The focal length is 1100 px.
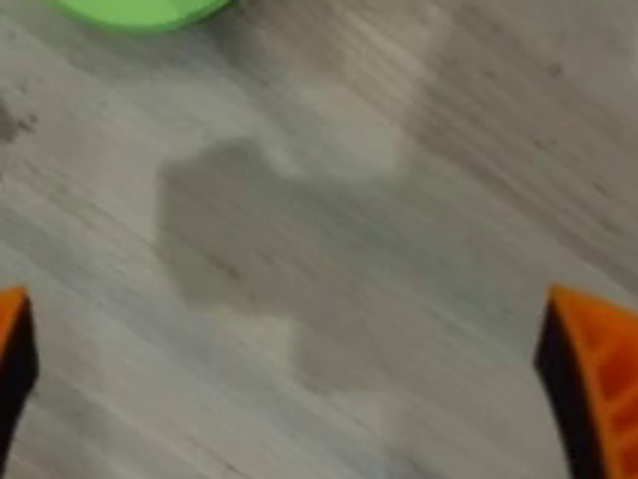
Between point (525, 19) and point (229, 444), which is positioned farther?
point (229, 444)

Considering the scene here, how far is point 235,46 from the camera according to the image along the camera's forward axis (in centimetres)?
36.7

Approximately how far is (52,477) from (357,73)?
19.2 cm

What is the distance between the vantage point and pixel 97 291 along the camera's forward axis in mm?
393

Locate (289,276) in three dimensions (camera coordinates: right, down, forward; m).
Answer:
(-0.011, 0.013, 0.387)

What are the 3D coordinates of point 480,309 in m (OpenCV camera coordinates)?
(0.056, 0.025, 0.386)

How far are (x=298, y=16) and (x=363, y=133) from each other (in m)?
0.044

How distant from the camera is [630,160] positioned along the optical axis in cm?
36.9

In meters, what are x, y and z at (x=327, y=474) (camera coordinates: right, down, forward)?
(0.003, 0.088, 0.406)

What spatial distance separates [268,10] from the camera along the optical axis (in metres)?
0.364

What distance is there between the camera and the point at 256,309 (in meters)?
0.391

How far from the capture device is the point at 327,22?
364 millimetres

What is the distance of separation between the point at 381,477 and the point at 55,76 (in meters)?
0.186

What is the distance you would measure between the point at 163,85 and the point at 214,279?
0.231 feet

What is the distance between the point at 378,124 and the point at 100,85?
0.096m

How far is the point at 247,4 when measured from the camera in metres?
0.364

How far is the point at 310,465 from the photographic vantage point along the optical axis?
405mm

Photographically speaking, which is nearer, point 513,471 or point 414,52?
point 414,52

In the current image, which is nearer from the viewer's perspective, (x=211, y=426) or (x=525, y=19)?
(x=525, y=19)

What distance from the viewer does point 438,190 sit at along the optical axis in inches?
14.80

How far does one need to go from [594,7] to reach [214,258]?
15.1 centimetres
